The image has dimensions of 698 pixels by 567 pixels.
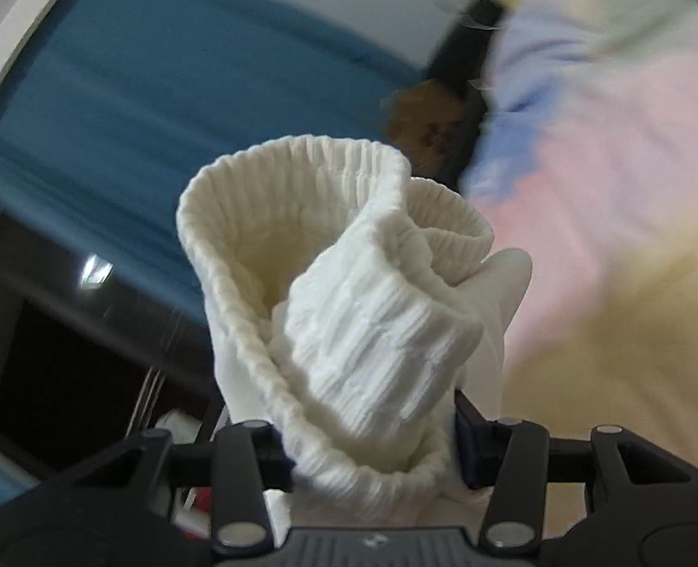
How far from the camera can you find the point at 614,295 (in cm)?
27.3

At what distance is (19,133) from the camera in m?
1.430

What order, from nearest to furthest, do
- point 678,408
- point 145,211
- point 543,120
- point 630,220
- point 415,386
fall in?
point 415,386 → point 678,408 → point 630,220 → point 543,120 → point 145,211

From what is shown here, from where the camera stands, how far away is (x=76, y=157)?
1.449 metres

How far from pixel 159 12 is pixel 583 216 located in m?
1.897

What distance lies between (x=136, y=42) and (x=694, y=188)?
6.294ft

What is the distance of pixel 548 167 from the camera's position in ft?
1.399

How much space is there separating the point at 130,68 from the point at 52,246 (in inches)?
31.18

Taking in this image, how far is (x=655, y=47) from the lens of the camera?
285 millimetres

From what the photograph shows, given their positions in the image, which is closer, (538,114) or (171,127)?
(538,114)

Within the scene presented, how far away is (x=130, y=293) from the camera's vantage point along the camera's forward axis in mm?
1699

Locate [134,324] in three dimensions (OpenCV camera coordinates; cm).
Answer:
(-86.6, 15.5, 170.4)

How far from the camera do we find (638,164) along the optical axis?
0.938 ft

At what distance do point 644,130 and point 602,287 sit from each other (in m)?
0.131

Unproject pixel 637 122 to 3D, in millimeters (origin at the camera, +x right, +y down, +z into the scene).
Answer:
(226, -132, 297)

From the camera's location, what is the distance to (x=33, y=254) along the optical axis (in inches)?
64.45

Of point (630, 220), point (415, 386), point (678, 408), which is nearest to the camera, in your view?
point (415, 386)

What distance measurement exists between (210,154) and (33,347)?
1.198 meters

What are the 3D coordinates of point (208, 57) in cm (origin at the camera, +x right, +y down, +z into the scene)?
(-55.0, -86.7, 155.6)

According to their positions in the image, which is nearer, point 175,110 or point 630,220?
point 630,220

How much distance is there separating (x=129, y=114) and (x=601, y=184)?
1.644 m

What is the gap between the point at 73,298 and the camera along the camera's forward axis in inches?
65.71

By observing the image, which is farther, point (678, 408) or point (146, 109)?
point (146, 109)
